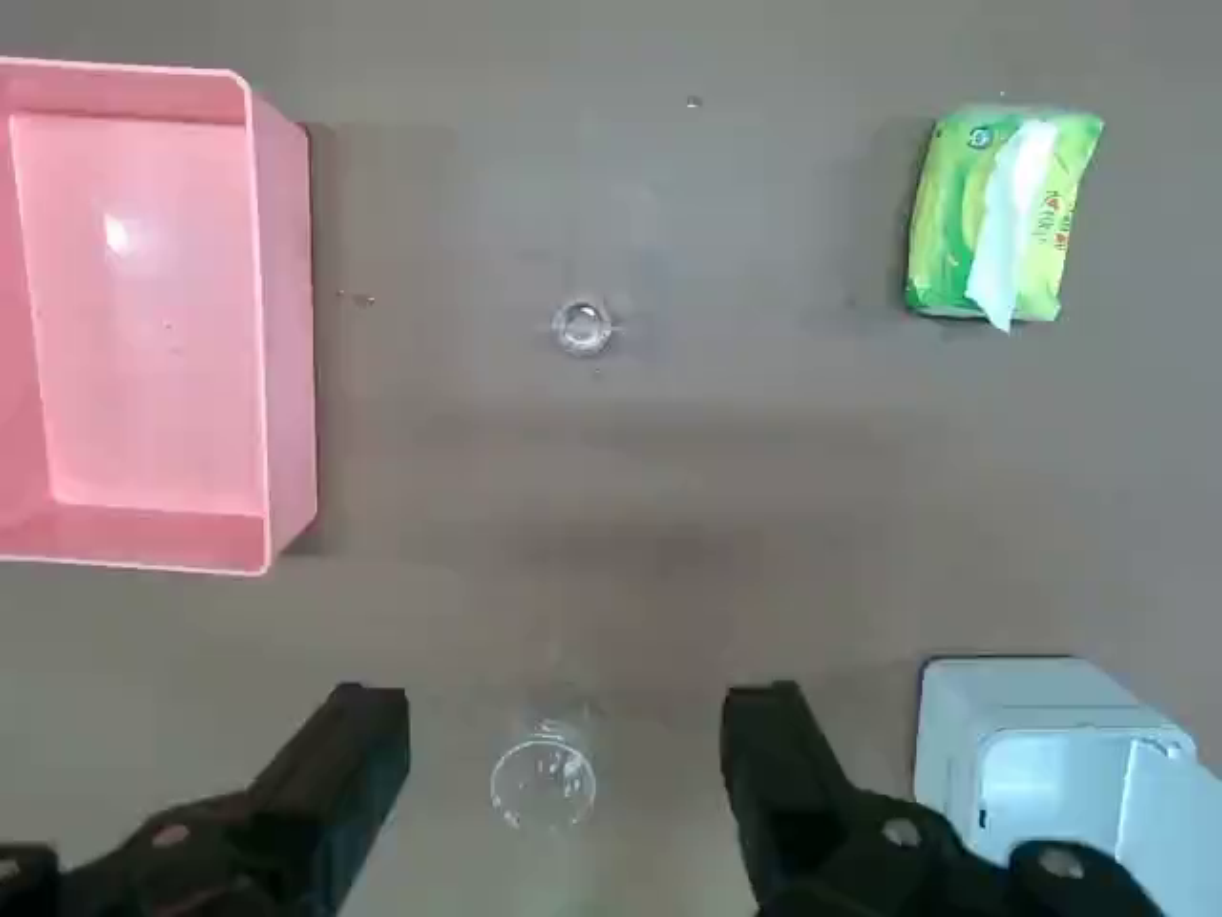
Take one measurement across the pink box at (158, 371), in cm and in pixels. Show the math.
True size ~ 32.0 cm
Edge pixels: (158, 67), (158, 566)
Size in the image = 566 - 67 = 499 px
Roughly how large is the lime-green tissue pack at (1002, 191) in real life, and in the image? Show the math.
True size ~ 13.4 cm
Edge pixels: (973, 315), (1022, 107)
Size in the image = sqrt((1022 - 973)**2 + (315 - 107)**2) = 214 px
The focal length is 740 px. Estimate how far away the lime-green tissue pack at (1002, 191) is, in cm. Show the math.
Depth = focal length * true size / size in the image = 740 * 13.4 / 214 = 46.3 cm
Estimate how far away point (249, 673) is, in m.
0.635
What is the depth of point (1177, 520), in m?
0.586
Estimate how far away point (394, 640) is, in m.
0.625
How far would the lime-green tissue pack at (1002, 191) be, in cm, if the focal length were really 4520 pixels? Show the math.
Depth = focal length * true size / size in the image = 4520 * 13.4 / 214 = 283.0 cm
